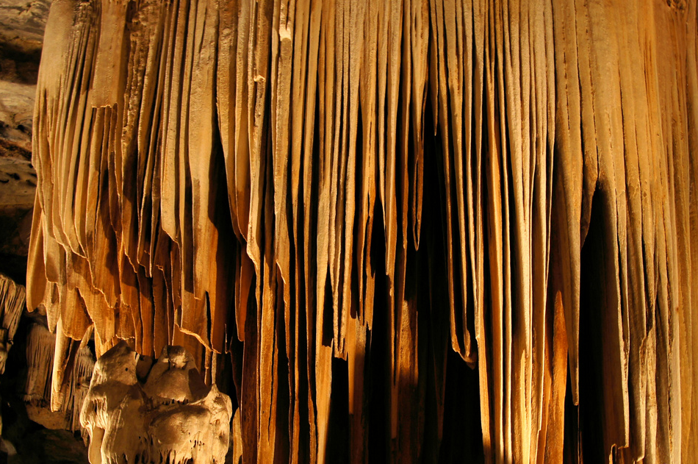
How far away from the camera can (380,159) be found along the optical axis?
10.5 ft

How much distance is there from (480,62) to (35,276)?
2.28 m

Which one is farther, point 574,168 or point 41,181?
point 41,181

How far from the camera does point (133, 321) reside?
393 cm

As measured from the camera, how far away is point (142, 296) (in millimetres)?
3902

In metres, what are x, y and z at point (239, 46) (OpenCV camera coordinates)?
(-0.44, -0.74, 3.38)

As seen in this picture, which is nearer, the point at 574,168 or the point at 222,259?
the point at 574,168

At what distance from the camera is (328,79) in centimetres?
325

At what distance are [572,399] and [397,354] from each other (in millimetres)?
807

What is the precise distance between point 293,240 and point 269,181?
0.25 m

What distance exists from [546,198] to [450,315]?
617mm

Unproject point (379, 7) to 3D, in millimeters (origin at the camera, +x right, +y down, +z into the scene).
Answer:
(117, -862, 3245)

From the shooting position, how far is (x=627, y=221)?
3122 mm

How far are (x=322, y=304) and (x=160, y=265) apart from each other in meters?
0.80

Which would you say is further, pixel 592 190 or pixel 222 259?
pixel 222 259

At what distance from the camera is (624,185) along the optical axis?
122 inches

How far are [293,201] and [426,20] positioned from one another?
2.82 feet

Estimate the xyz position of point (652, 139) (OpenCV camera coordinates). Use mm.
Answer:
(1154, -352, 3215)

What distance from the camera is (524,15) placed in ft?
10.5

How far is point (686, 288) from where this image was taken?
3.33m

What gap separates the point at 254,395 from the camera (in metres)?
3.57
